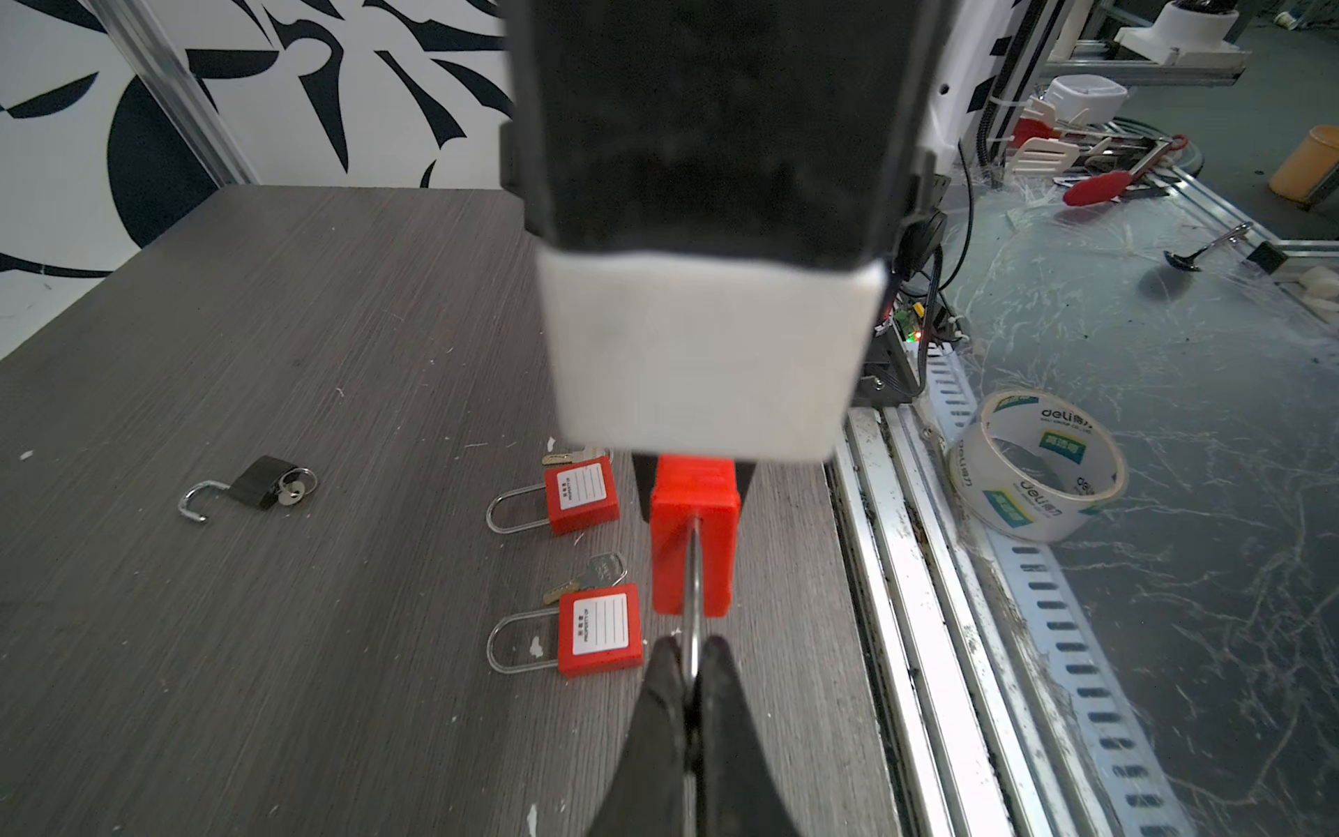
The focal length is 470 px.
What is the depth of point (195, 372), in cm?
40.3
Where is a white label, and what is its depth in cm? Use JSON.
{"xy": [602, 612], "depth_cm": 26.7}
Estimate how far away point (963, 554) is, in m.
0.309
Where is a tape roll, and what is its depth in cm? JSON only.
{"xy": [1029, 420], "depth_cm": 34.1}
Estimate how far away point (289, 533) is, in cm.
31.4
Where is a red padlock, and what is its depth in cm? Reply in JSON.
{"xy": [694, 489], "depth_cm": 10.9}
